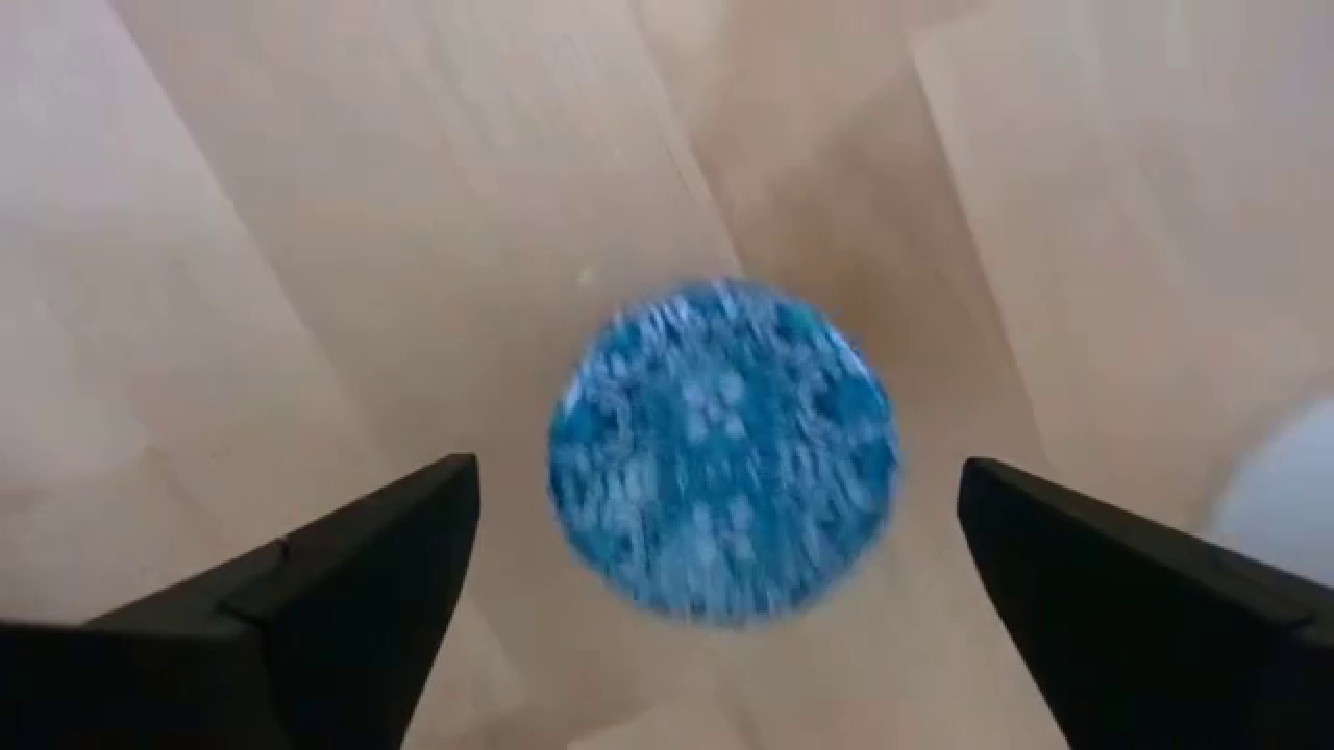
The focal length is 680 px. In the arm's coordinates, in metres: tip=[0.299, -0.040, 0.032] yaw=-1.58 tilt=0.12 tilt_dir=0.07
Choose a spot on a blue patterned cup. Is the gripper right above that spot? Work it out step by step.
Blue patterned cup: at (724, 448)
Going straight down, the gripper lands at: (726, 472)
Gap right in the picture ~ -0.001 m
Gap up in the picture ~ 0.005 m
Picture right, in the arm's axes = (cos(yaw), sin(yaw)) = (cos(-1.58), sin(-1.58)) = (-0.009, -1.000)
Picture up, in the arm's axes = (-sin(yaw), cos(yaw)) = (1.000, -0.009)
Move = gap right * picture right + gap up * picture up = -0.001 * (-0.009, -1.000) + 0.005 * (1.000, -0.009) = (0.005, 0.001) m
Target = tip + move = (0.299, -0.040) + (0.005, 0.001) = (0.304, -0.039) m
Length of the move = sqrt(0.005**2 + 0.001**2) = 0.005 m
Lined up (within 0.02 m)? 0.005 < 0.02, so yes
